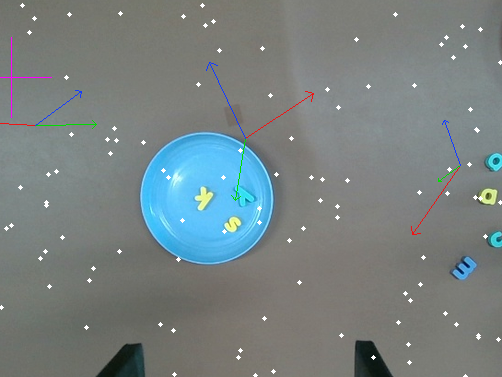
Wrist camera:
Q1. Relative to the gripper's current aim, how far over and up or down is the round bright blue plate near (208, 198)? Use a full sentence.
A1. To center the round bright blue plate near (208, 198) on the tool axis, the gripper moves 3.6 inches left and 2.0 inches up.

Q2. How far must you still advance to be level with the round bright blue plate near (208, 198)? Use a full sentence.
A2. To be level with the round bright blue plate near (208, 198), the gripper must still advance 15.4 inches.

